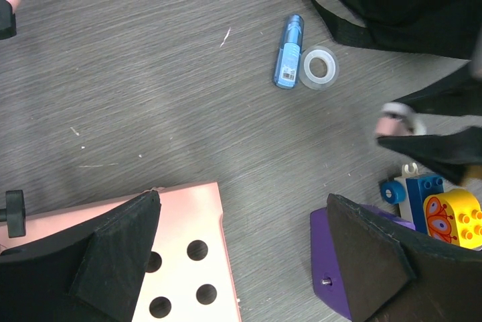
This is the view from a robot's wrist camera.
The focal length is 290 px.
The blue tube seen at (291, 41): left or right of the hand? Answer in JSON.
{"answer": "right"}
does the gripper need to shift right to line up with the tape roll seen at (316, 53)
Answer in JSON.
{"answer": true}
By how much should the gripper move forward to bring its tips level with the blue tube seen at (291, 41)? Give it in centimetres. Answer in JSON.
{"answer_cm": 23.0}
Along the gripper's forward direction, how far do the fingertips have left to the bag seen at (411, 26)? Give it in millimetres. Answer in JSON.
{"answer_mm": 225}
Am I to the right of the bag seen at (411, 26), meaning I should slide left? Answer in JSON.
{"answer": false}
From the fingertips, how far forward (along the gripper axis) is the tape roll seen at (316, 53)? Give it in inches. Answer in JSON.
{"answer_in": 9.1}
